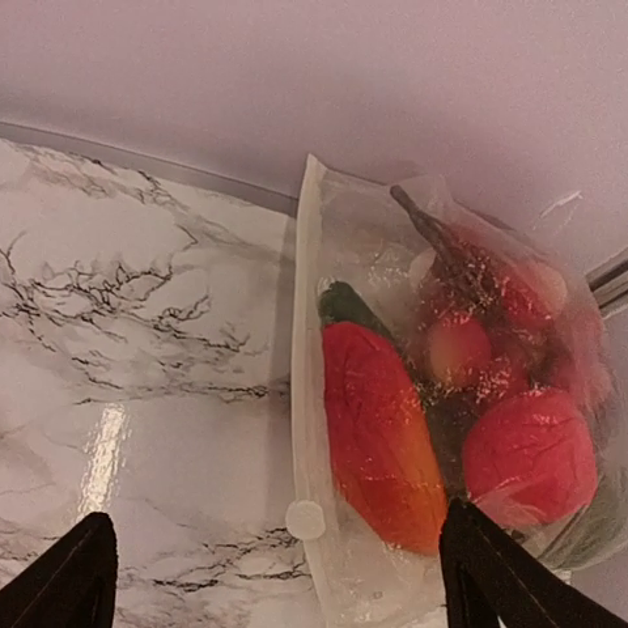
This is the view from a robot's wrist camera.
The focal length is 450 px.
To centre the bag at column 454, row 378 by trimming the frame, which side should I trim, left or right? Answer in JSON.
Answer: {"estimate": "left"}
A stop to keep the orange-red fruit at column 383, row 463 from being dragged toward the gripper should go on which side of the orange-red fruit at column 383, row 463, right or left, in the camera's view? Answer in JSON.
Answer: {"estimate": "left"}
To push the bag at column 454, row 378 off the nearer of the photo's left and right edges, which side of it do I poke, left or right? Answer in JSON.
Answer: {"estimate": "left"}
